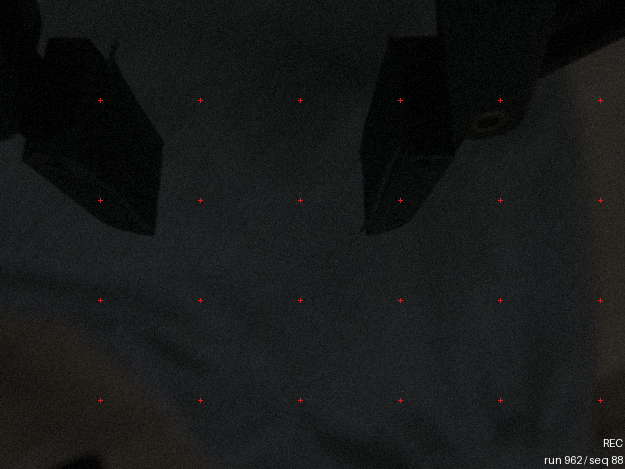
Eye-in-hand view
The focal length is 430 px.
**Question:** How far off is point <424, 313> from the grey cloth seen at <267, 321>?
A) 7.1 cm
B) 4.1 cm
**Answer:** A

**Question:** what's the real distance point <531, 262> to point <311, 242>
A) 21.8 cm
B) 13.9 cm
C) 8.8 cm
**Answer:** C

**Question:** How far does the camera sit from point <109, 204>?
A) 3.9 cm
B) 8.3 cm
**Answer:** B

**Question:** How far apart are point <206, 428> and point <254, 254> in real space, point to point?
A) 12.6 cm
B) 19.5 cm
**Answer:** A

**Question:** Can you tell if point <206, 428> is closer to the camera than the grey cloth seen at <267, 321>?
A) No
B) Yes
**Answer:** A

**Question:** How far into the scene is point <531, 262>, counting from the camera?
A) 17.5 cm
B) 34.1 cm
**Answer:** A

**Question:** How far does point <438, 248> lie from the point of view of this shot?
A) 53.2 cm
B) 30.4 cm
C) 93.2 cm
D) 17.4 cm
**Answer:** D

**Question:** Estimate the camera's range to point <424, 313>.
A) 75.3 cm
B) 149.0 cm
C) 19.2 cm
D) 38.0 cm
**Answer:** C

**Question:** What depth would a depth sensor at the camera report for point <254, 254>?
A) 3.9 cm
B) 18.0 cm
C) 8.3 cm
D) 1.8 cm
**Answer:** B

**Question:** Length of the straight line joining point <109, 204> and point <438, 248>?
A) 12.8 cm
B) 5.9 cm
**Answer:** A

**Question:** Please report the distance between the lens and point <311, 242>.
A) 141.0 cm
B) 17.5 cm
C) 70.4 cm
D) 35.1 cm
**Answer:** B

